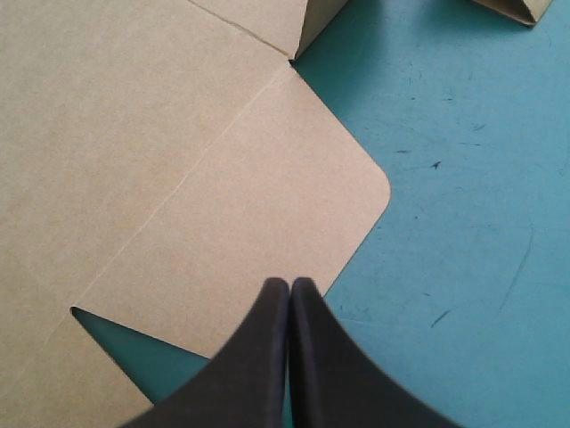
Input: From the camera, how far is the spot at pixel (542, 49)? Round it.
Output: About 25 centimeters.
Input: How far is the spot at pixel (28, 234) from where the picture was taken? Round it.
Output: 24 centimeters from the camera.
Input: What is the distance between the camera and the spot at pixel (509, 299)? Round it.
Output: About 21 centimeters.
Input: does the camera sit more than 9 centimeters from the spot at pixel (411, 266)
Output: yes
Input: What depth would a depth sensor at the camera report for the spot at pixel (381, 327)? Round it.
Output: About 21 centimeters.
